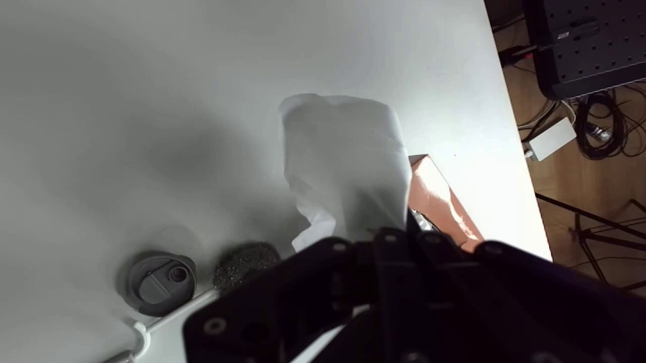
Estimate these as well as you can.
[INFO] distance between the grey lid at 161,284 and point 5,118 (inches): 11
[INFO] larger camera distance point 460,111 or the grey lid at 161,284: point 460,111
[INFO] point 454,71 range from camera (inches): 22
